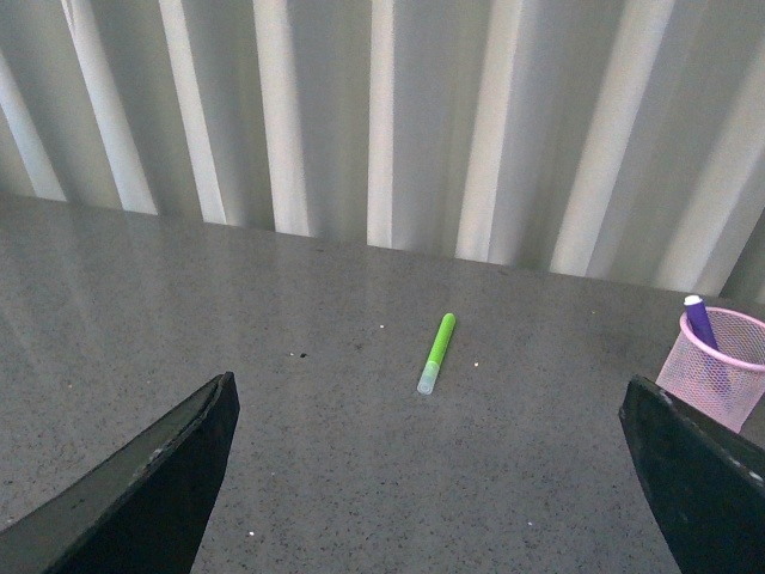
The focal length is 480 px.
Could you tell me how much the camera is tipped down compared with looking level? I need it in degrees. 31
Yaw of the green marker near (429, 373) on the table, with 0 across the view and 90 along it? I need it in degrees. 72
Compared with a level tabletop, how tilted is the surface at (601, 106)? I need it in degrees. 87
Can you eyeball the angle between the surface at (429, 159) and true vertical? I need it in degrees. 2
